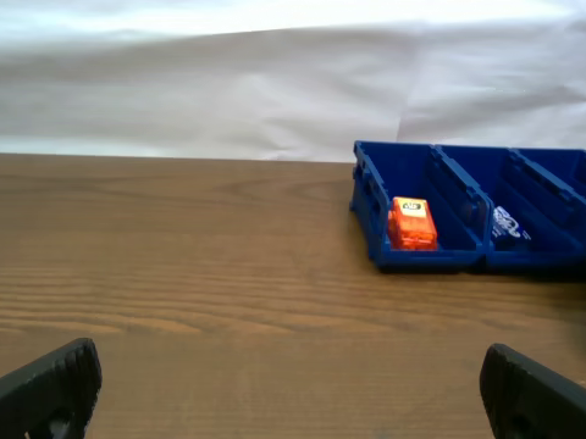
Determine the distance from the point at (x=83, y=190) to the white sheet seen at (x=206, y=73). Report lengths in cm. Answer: Somewhere around 22.8 cm.
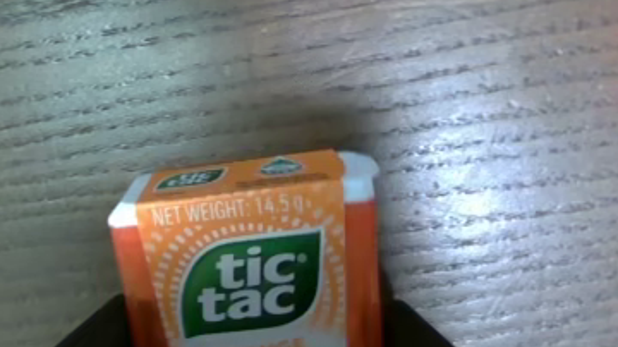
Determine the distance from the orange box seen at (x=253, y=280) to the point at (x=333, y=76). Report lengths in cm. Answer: Somewhere around 3.4 cm.
